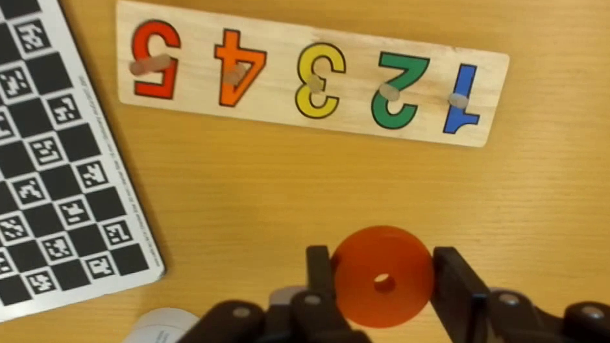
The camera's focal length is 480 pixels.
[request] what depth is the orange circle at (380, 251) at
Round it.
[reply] 16 cm
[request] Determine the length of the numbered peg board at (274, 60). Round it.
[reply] 21 cm
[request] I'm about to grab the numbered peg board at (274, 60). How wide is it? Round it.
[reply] 5 cm
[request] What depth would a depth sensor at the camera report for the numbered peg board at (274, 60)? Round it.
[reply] 26 cm
